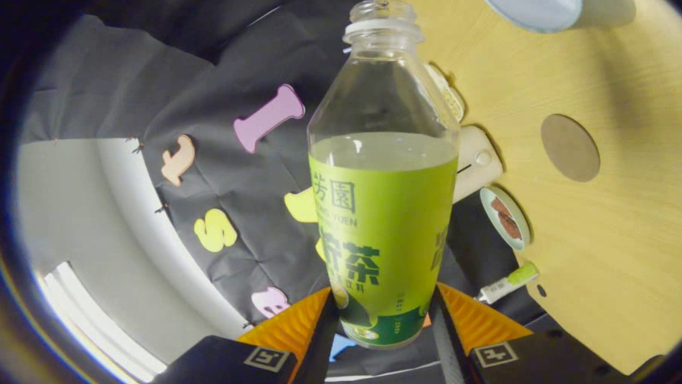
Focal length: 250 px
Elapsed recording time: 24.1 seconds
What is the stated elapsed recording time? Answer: 24.1 seconds
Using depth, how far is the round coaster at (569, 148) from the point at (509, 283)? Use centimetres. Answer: Close to 44.7 centimeters.
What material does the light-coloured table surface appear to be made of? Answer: It appears to be made of wood or a wood-effect laminate.
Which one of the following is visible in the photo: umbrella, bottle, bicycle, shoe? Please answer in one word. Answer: Bottle
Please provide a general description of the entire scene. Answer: A gripper with orange and black fingers holds an open plastic bottle with a green label upright in the centre of the view. Behind it are a light wooden surface with several small items on it and a dark cloth bearing colourful letter-shaped pieces. The image has the curved distortion of a wide-angle lens.
